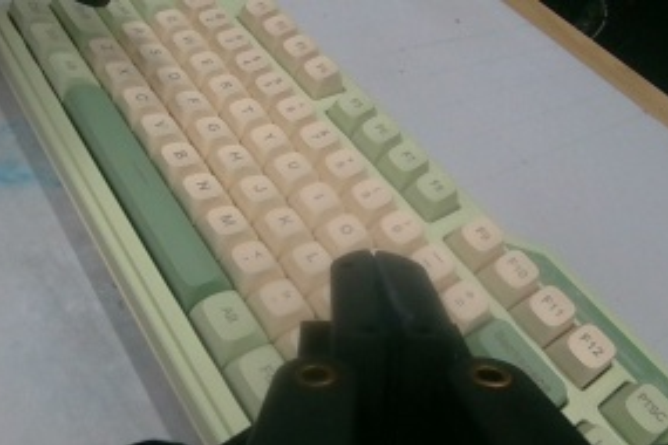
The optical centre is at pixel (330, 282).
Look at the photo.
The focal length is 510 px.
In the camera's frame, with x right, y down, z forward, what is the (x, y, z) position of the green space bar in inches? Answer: (-1.9, -0.3, 6.8)
